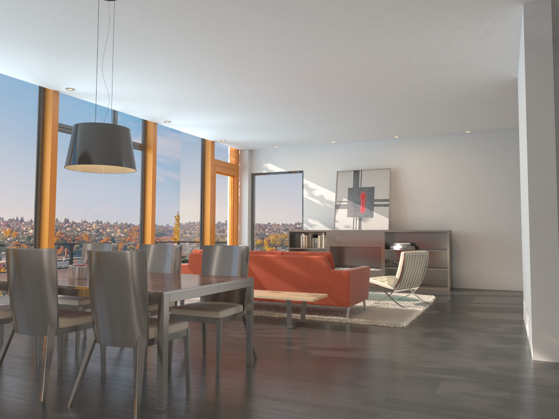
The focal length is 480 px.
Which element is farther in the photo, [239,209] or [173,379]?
[239,209]

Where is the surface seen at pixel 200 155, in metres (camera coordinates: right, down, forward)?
(-1.76, -1.10, 10.75)

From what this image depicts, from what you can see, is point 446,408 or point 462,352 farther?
point 462,352

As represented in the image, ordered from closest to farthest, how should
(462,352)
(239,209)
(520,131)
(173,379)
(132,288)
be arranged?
(132,288), (173,379), (462,352), (520,131), (239,209)

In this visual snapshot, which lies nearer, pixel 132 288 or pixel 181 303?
pixel 132 288

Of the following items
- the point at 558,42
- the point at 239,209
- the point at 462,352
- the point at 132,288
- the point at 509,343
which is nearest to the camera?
the point at 132,288

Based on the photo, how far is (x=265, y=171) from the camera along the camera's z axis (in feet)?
38.7

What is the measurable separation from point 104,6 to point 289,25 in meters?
1.75

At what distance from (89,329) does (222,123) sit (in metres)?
4.82

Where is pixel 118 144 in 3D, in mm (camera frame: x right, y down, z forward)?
(-1292, -490, 3891)

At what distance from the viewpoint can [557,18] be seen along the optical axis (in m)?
4.65

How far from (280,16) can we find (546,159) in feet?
8.95

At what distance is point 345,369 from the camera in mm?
3833

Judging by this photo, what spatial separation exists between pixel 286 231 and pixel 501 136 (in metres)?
5.07

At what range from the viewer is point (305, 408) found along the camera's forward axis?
9.76ft

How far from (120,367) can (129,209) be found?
5.17m

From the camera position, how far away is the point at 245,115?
8.52m

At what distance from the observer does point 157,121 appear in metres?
9.00

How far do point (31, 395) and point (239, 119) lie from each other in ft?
20.7

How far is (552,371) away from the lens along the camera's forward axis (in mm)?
3796

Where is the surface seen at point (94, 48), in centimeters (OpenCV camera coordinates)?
(-209, -176, 546)

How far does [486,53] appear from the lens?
18.2ft

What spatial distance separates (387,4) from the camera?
438 cm
